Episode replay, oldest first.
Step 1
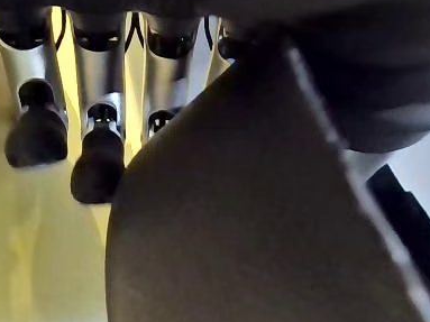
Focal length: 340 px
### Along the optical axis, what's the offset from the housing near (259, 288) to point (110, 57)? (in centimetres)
Point (110, 57) sits 4.9 centimetres further back.

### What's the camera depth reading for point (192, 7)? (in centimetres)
Somewhere near 6.8 centimetres.

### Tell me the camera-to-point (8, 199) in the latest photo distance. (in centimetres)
It's about 10.8 centimetres away.

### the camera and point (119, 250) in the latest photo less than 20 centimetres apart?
Yep

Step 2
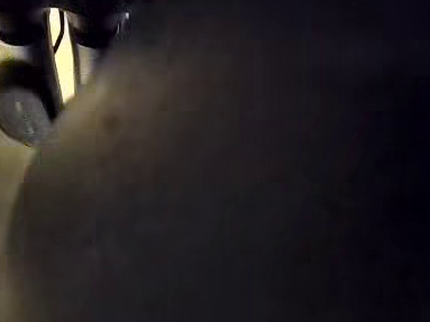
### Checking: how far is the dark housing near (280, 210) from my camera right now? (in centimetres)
That's 5.3 centimetres.

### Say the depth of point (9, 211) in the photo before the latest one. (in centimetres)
Close to 10.7 centimetres.

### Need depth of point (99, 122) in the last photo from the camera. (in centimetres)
Approximately 8.8 centimetres.

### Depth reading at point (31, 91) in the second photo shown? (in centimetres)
Somewhere near 10.2 centimetres.

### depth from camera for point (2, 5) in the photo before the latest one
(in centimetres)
Close to 7.7 centimetres.

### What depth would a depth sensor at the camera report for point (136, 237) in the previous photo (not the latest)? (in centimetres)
I'd say 8.1 centimetres.

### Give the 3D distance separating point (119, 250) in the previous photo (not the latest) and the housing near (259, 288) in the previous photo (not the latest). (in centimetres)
Looks like 4.2 centimetres.

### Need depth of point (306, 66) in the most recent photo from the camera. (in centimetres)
Around 5.5 centimetres.

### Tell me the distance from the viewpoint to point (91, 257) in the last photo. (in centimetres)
I'd estimate 8.2 centimetres.

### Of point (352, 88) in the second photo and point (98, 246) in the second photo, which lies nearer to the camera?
Point (352, 88) in the second photo, by the look of it.

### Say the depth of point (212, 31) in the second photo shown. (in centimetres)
It's roughly 6.7 centimetres from the lens.

